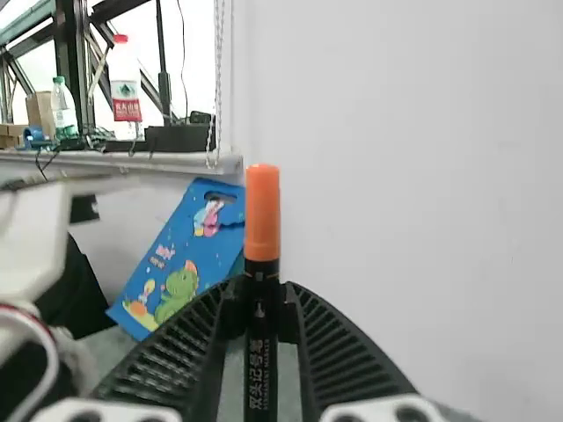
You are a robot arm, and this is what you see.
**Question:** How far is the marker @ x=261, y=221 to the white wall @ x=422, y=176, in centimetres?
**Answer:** 33.3

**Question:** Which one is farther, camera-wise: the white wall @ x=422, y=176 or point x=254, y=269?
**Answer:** white wall @ x=422, y=176

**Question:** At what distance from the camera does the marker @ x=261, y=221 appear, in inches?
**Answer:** 4.9

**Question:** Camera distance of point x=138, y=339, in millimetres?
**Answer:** 540

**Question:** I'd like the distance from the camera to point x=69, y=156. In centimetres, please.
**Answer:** 98.6

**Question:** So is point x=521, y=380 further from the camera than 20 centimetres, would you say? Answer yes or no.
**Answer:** yes

